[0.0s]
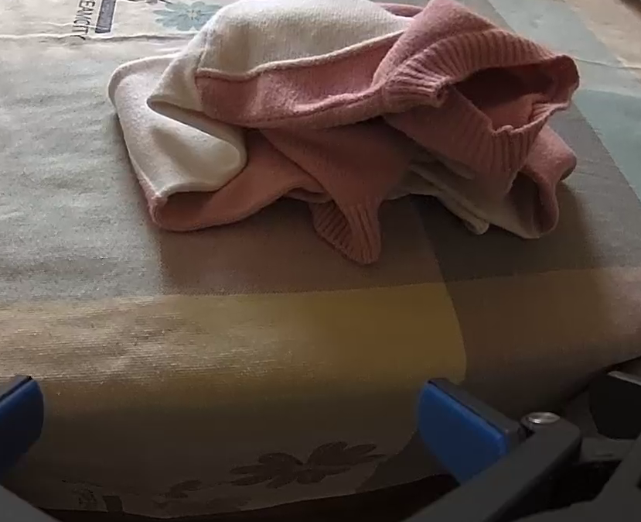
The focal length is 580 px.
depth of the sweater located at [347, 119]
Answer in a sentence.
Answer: That's 0.295 metres.
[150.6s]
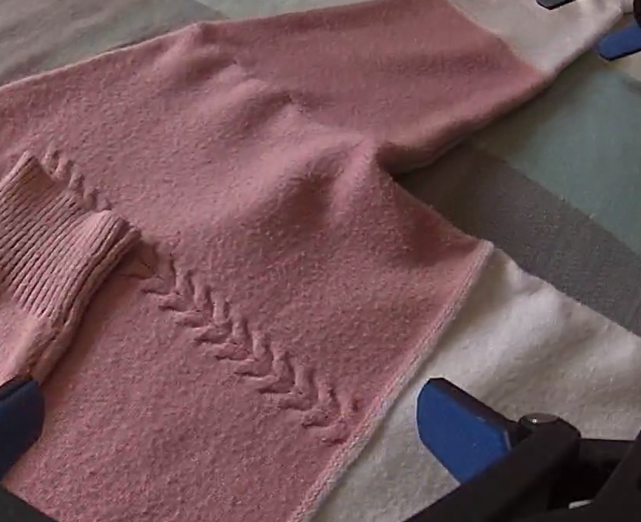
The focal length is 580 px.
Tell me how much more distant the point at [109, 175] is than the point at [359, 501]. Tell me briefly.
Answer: Roughly 0.064 metres farther from the camera.
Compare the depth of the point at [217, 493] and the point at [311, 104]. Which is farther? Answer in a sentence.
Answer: The point at [311, 104], it's more distant.
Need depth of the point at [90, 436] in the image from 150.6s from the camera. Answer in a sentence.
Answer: I'd estimate 0.187 metres.
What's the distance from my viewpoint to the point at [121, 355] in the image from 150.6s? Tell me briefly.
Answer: 0.207 metres from the camera.
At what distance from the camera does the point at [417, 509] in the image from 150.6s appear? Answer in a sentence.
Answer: I'd estimate 0.192 metres.
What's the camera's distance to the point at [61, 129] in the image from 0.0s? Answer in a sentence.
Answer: I'd say 0.360 metres.
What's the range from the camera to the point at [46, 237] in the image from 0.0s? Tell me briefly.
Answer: 0.304 metres, roughly.
